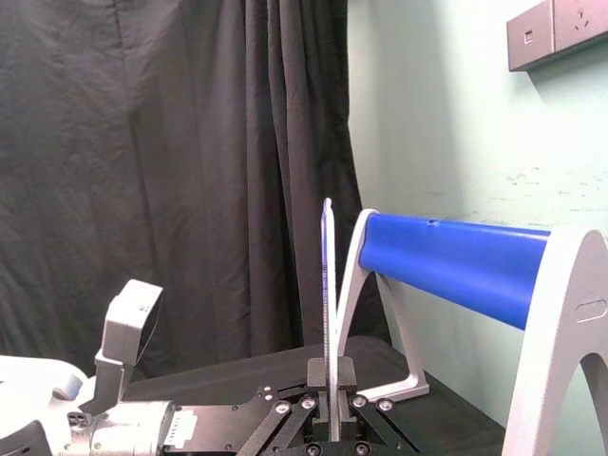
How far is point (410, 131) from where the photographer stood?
1.003 metres

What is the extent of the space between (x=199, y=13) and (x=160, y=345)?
102.2 centimetres

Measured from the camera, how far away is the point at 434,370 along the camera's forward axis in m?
1.047

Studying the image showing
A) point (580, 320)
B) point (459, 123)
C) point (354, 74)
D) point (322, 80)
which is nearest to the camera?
point (580, 320)

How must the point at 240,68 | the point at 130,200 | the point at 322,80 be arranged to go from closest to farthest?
1. the point at 322,80
2. the point at 240,68
3. the point at 130,200

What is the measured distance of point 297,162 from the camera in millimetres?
887

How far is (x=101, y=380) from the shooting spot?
0.844ft

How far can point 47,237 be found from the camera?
1.164 m

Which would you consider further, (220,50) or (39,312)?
(39,312)

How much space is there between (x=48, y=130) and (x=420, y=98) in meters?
1.091

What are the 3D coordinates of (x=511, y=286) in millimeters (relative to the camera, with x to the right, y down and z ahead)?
(145, 37, 265)

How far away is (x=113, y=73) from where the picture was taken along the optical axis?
1106 millimetres

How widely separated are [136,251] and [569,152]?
44.54 inches

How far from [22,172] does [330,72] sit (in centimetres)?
98.3

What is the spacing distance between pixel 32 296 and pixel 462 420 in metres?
1.288

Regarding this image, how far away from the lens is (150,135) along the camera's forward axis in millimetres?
1125

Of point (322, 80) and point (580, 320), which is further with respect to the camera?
point (322, 80)

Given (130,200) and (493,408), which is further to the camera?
(130,200)

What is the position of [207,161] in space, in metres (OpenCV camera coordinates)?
(-0.302, -0.217, 1.124)

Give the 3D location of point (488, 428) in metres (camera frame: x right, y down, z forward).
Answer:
(0.222, 0.240, 0.455)

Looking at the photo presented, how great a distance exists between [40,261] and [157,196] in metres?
0.435

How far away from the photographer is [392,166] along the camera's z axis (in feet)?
3.650

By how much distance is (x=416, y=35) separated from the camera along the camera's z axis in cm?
93.1
